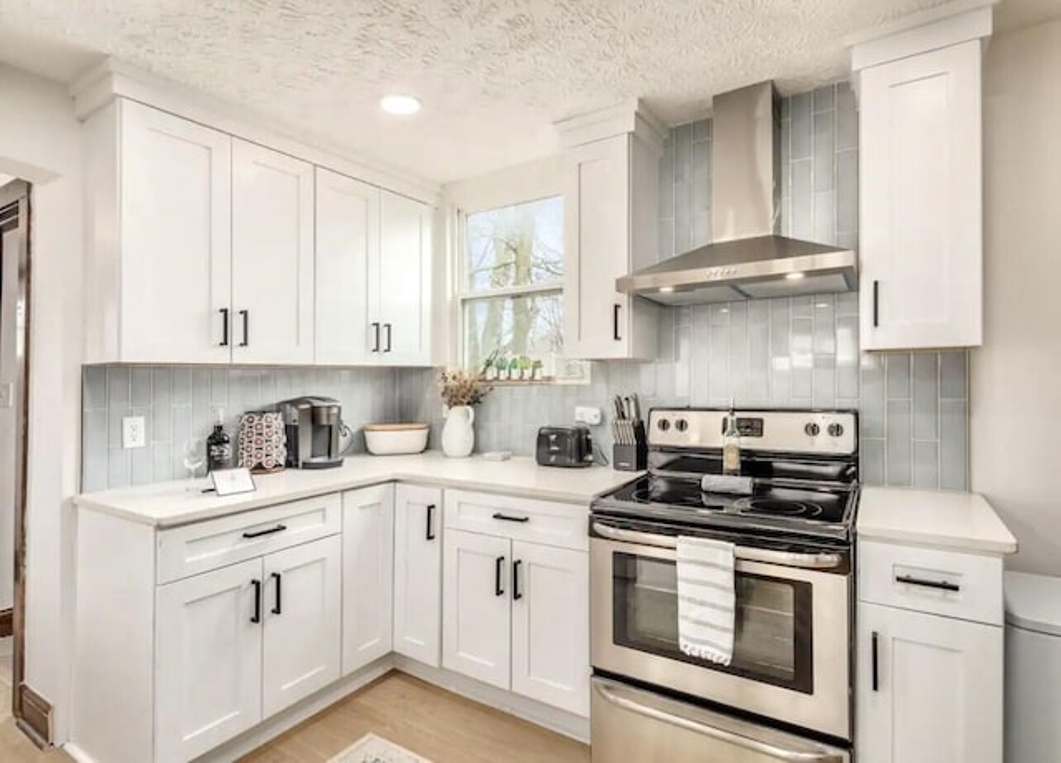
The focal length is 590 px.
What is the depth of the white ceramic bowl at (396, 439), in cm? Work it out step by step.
Endpoints: (364, 440), (428, 438)
Physical size ≈ 35.0 cm
Size in the image = √((428 - 364)² + (440 - 438)²) = 64 px
Depth = focal length × physical size / size in the image = 590 × 35.0 / 64 = 322.7 cm
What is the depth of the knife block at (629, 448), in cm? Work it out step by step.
Endpoints: (629, 420), (629, 471)
Physical size ≈ 22.2 cm
Size in the image = 471 - 420 = 51 px
Depth = focal length × physical size / size in the image = 590 × 22.2 / 51 = 256.8 cm
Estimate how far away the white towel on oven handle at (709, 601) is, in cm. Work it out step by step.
Endpoints: (706, 538), (706, 660)
Physical size ≈ 36.0 cm
Size in the image = 660 - 538 = 122 px
Depth = focal length × physical size / size in the image = 590 × 36.0 / 122 = 174.1 cm
